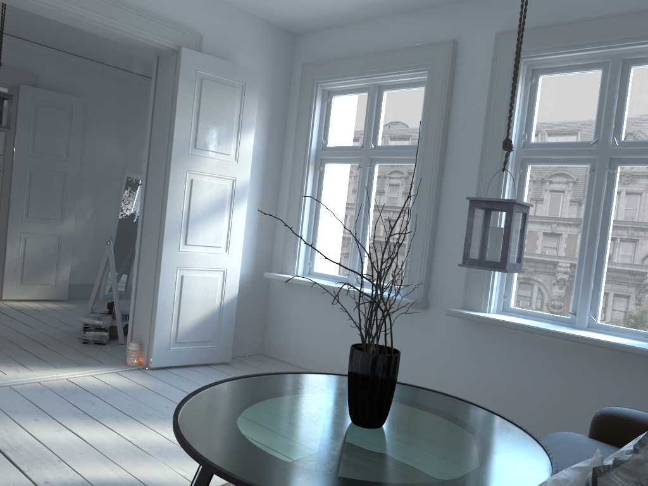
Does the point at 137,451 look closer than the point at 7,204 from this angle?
Yes

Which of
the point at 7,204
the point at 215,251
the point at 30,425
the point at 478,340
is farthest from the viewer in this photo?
the point at 7,204

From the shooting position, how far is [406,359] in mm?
4000

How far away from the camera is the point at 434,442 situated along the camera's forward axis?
74.1 inches

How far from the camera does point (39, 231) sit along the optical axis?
626cm

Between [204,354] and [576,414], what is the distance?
264cm

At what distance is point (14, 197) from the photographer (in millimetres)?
6071

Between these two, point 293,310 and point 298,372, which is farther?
point 293,310

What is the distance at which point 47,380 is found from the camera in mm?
3619

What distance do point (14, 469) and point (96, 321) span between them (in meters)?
2.35

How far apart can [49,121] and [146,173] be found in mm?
2705

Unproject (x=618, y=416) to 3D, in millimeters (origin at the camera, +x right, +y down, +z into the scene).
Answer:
(1203, 667, 2291)

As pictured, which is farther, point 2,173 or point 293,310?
point 2,173

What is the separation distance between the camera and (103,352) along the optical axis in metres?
4.47

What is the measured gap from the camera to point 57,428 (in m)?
2.90

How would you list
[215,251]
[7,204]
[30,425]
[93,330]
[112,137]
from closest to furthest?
[30,425]
[215,251]
[93,330]
[7,204]
[112,137]

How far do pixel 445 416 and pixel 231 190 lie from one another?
8.98 ft

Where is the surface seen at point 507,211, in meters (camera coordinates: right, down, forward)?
(0.79, -0.18, 2.43)

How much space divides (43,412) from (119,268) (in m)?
2.13

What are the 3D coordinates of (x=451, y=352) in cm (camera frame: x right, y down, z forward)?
(86, 67, 377)

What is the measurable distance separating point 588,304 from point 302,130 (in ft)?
8.55

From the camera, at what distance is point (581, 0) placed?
3.30m

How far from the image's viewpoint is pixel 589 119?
3319 mm
